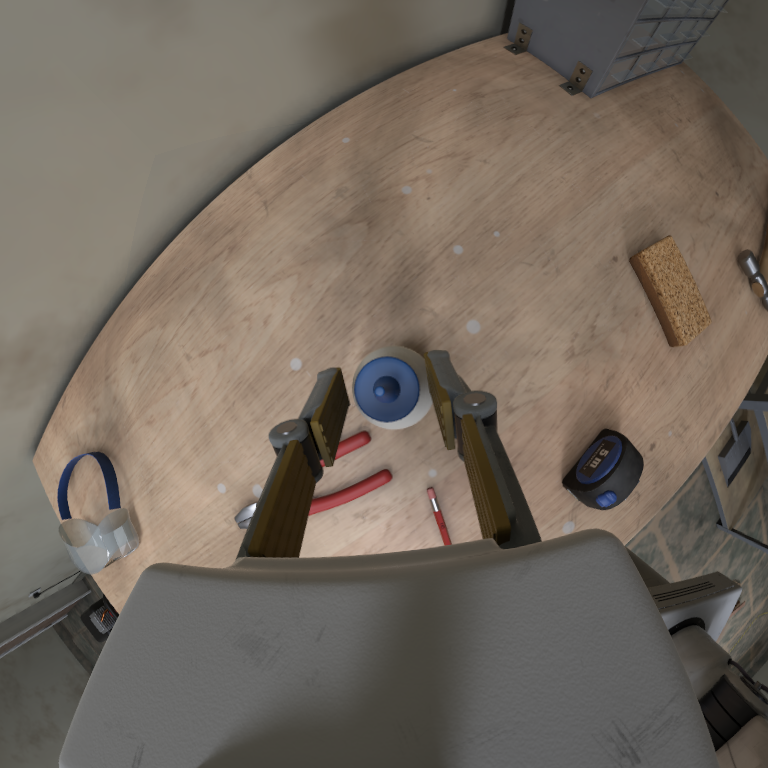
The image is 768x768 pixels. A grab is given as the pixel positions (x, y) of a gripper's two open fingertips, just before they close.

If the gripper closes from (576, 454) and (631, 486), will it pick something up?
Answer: Yes

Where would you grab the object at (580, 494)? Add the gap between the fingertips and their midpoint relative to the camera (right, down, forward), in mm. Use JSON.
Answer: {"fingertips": [[584, 509], [625, 429]], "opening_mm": 82, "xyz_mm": [201, 78, 254]}

